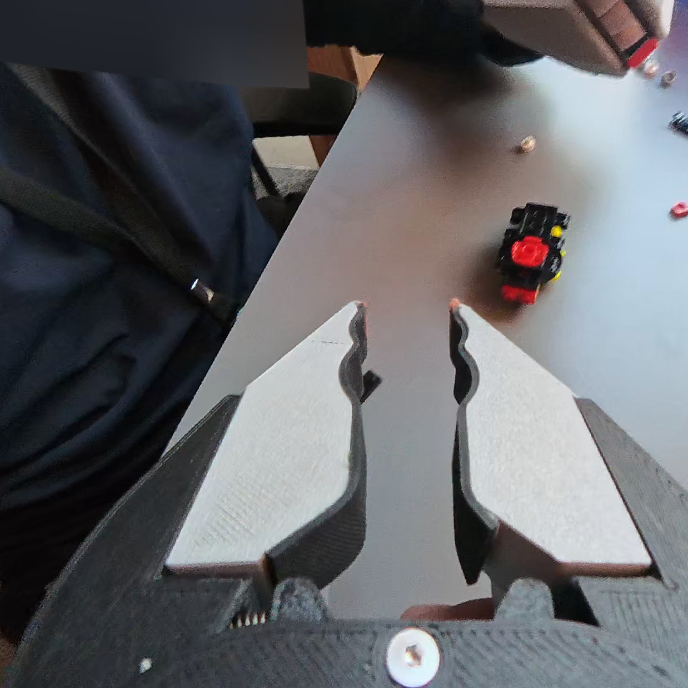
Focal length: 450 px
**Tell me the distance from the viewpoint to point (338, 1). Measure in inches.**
14.2 in

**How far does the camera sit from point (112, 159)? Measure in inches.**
10.2 in

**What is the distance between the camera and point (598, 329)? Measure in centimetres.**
19.6 cm

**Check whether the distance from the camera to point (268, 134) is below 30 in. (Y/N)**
Y

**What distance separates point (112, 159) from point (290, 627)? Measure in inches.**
10.5 in

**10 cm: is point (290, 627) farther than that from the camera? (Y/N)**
N

